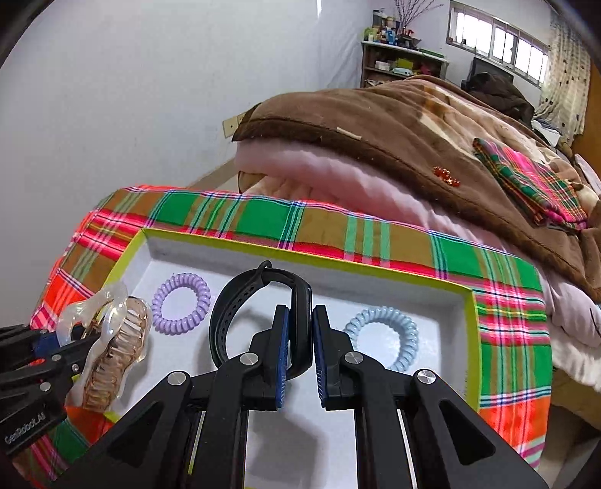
Looking through the camera, pixel (303, 50) is about 1065 mm away.
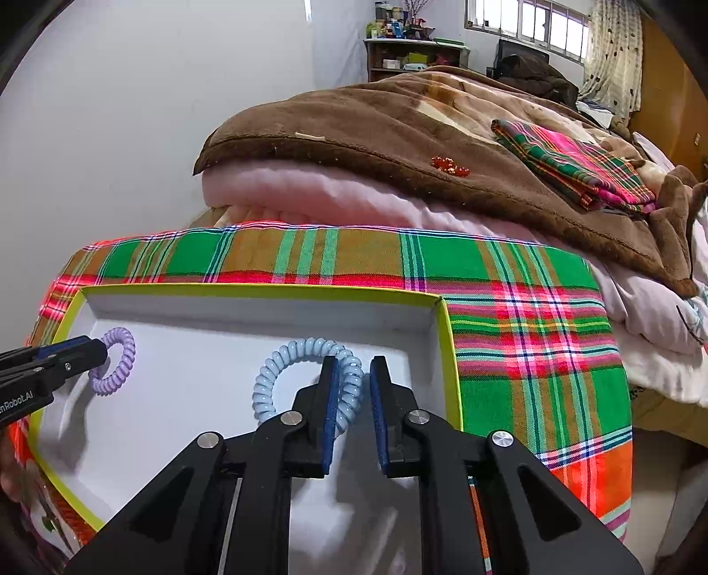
Looking through the camera, pixel (263, 130) is about 305 mm away.
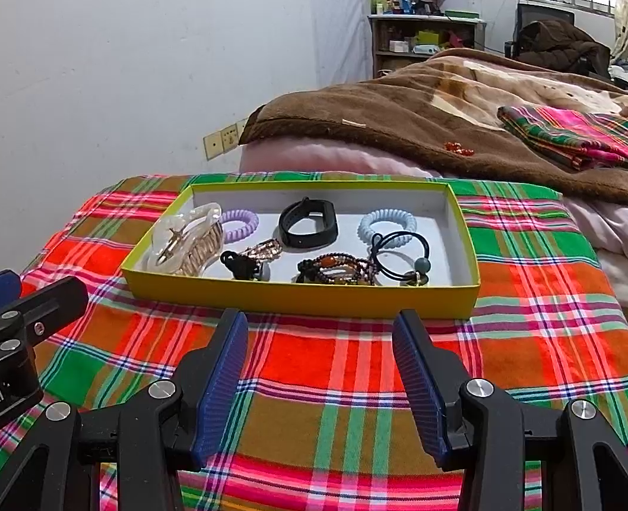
Looking through the camera, pixel (360, 360) is about 231 mm away.
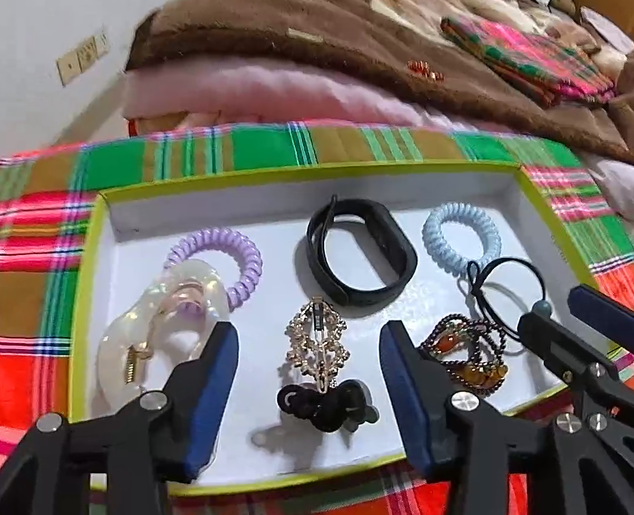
Looking through the camera, pixel (325, 286) is about 187 mm away.
